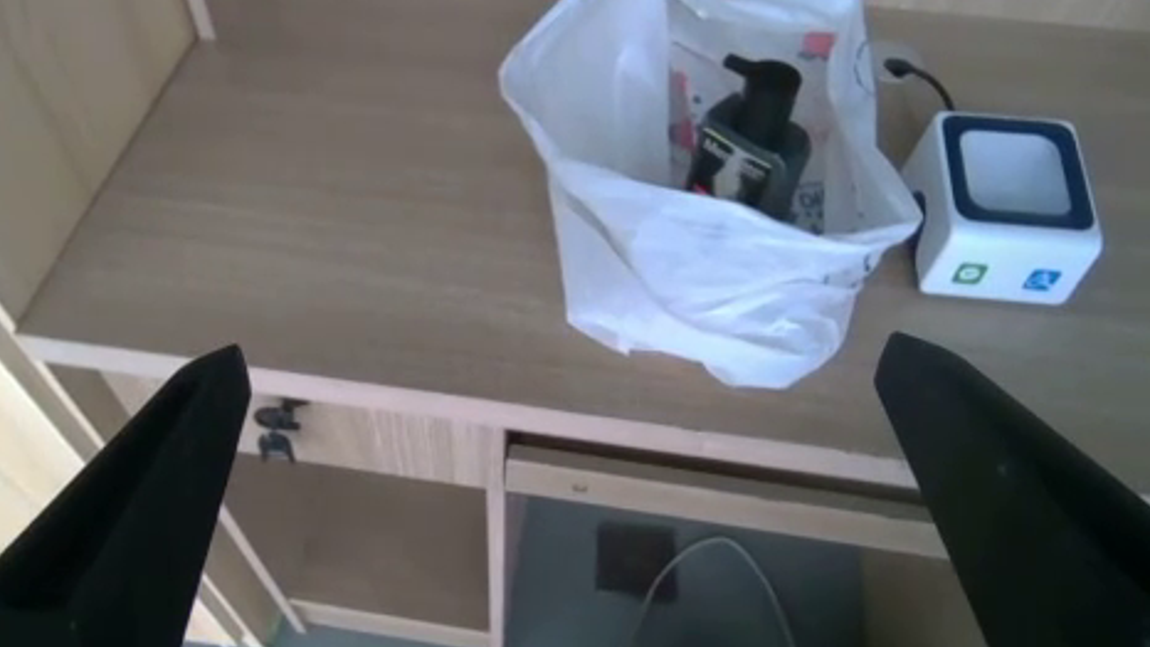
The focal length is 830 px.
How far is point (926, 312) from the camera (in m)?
0.530
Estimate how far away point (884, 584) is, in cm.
107.6
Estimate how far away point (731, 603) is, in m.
1.122
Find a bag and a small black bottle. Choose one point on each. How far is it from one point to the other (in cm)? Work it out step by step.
Bag: pixel (711, 285), depth: about 44.8 cm
Small black bottle: pixel (748, 156), depth: about 47.7 cm
Offset across the image: about 8.4 cm
Depth offset = 47.7 - 44.8 = 2.9 cm
Total distance = sqrt(offset across the image^2 + depth offset^2) = sqrt(8.4^2 + 2.9^2) = 8.9 cm
